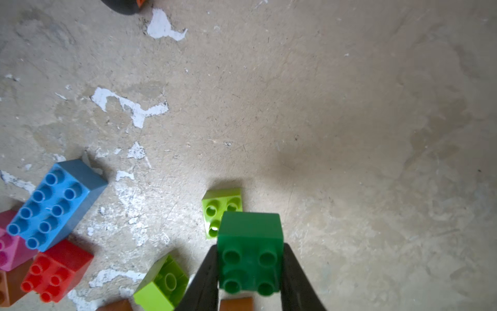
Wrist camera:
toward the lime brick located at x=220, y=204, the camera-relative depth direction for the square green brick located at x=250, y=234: farther
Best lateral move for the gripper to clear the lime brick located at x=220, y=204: right.
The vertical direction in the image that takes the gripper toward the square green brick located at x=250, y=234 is up.
